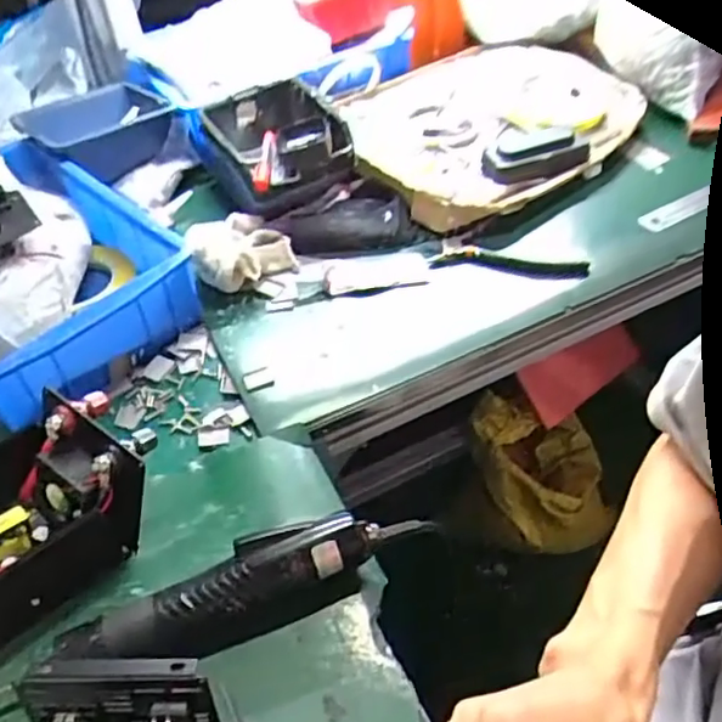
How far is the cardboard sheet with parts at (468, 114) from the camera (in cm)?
78.3
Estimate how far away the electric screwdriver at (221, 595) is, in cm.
46.6
